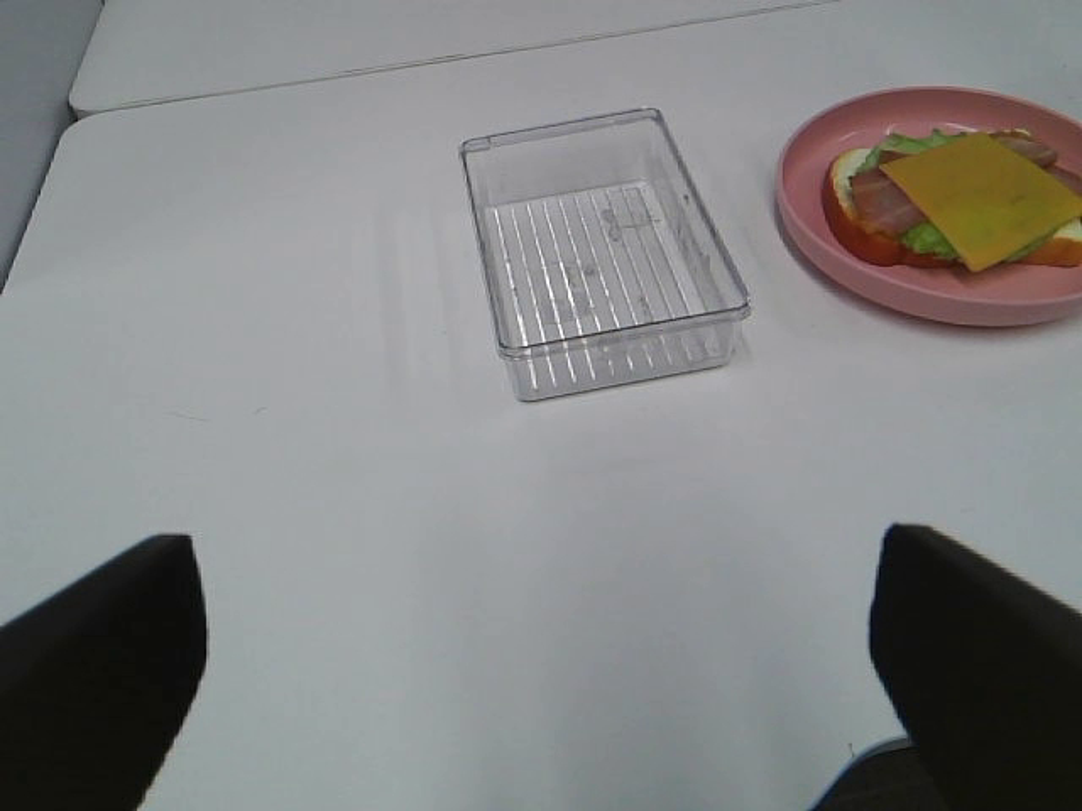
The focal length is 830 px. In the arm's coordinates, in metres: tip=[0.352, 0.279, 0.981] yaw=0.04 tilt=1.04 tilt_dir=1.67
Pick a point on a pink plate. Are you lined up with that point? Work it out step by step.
Pink plate: pixel (1011, 294)
Going straight down, the gripper lands: below the picture
Error right in the picture ≈ 0.251 m
Error up in the picture ≈ 0.279 m
Picture right, in the arm's axes = (cos(yaw), sin(yaw)) = (cos(0.04), sin(0.04)) = (0.999, 0.040)
Picture up, in the arm's axes = (-sin(yaw), cos(yaw)) = (-0.040, 0.999)
Move = error right × picture right + error up × picture up = 0.251 × (0.999, 0.040) + 0.279 × (-0.040, 0.999) = (0.240, 0.289) m
Goal = tip + move = (0.352, 0.279) + (0.240, 0.289) = (0.592, 0.568) m
Distance to move = √(0.240² + 0.289²) = 0.376 m
Lined up (within 0.02 m)? 0.376 ≥ 0.02, so no
